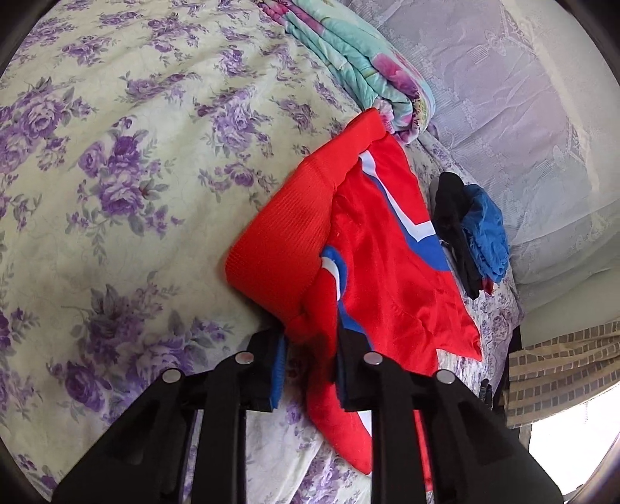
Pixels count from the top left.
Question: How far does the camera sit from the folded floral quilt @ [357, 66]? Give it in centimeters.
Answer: 30.9 centimeters

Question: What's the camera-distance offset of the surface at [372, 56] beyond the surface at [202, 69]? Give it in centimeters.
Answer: 15.9 centimeters

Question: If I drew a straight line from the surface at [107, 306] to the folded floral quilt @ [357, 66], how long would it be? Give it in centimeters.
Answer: 45.2 centimeters

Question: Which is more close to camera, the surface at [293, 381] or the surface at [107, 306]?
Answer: the surface at [107, 306]

